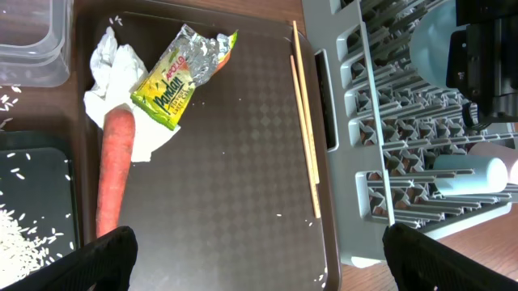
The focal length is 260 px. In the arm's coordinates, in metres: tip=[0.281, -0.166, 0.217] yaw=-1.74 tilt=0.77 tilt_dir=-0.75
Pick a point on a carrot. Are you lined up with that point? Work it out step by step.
Carrot: pixel (119, 124)
Where the gripper would land if lowered straight down: (165, 205)
Offset right in the image ≈ -0.051 m
Offset up in the image ≈ 0.080 m
Image right, in the arm's axes = (cos(yaw), sin(yaw)) = (cos(-1.74), sin(-1.74)) = (-0.168, -0.986)
Image up, in the arm's axes = (-sin(yaw), cos(yaw)) = (0.986, -0.168)
Move = offset right × image right + offset up × image up = -0.051 × (-0.168, -0.986) + 0.080 × (0.986, -0.168) = (0.087, 0.037) m
Goal = tip + move = (0.281, -0.166) + (0.087, 0.037) = (0.368, -0.129) m
Length of the move = √(0.087² + 0.037²) = 0.095 m
Lined up (within 0.02 m)? 0.095 ≥ 0.02, so no
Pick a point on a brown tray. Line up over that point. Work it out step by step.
Brown tray: pixel (222, 180)
Where the gripper would land if lowered straight down: (165, 205)
Offset right in the image ≈ 0.064 m
Offset up in the image ≈ 0.029 m
Image right, in the arm's axes = (cos(yaw), sin(yaw)) = (cos(-1.74), sin(-1.74)) = (-0.168, -0.986)
Image up, in the arm's axes = (-sin(yaw), cos(yaw)) = (0.986, -0.168)
Move = offset right × image right + offset up × image up = 0.064 × (-0.168, -0.986) + 0.029 × (0.986, -0.168) = (0.018, -0.068) m
Goal = tip + move = (0.281, -0.166) + (0.018, -0.068) = (0.299, -0.234) m
Length of the move = √(0.018² + (-0.068)²) = 0.070 m
Lined up already (within 0.02 m)? 0.070 ≥ 0.02, so no
